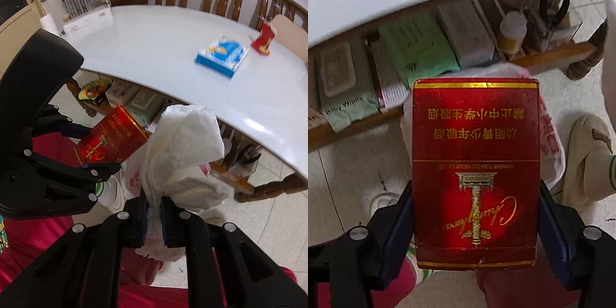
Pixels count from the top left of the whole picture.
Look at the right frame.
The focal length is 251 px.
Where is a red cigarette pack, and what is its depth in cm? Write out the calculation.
Location: (476, 170)
Opposite edges: (412, 173), (541, 175)
Span in the image = √((541 - 412)² + (175 - 173)²) = 129 px
Real span ≈ 5.5 cm
Depth = focal length × real span / span in the image = 251 × 5.5 / 129 = 10.7 cm
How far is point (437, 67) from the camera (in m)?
0.419
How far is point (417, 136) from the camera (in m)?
0.102
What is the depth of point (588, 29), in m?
0.718
